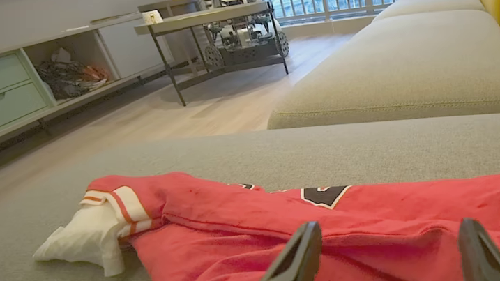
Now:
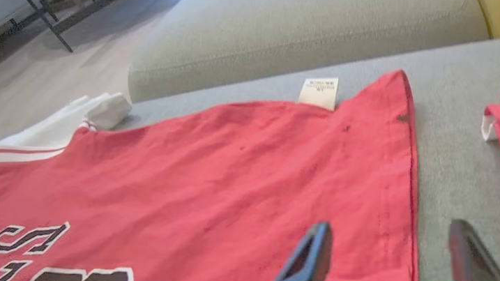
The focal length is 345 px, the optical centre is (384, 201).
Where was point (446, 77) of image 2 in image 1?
out of view
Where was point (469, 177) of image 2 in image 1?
out of view
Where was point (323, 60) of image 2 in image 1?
[421, 119]
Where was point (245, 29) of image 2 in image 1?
[366, 93]
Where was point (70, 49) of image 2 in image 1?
[184, 103]
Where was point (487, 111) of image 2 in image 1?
out of view
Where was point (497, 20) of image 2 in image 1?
out of view
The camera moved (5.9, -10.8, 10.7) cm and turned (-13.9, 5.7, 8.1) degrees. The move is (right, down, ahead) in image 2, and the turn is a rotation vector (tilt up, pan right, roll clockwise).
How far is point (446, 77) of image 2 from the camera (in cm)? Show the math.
Same point in image 1: out of view, so can't triangulate
Depth by eye ≈ 26.5 cm
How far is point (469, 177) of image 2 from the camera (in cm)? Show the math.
Same point in image 1: out of view, so can't triangulate
Depth by eye ≈ 19.0 cm
